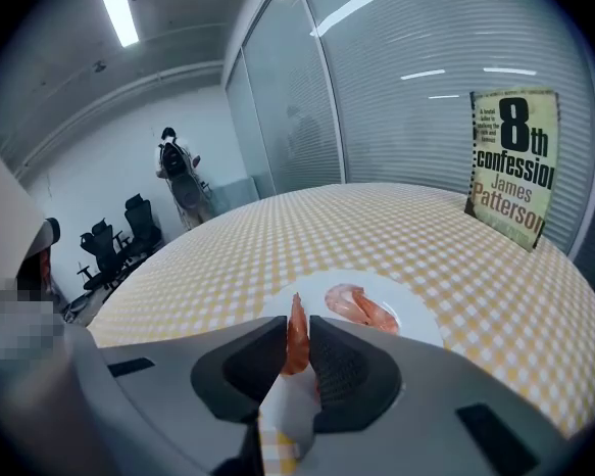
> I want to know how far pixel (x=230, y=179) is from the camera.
95.0 inches
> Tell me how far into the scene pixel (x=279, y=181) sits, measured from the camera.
63.1 inches
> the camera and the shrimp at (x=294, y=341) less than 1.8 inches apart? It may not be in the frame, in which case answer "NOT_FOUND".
nope
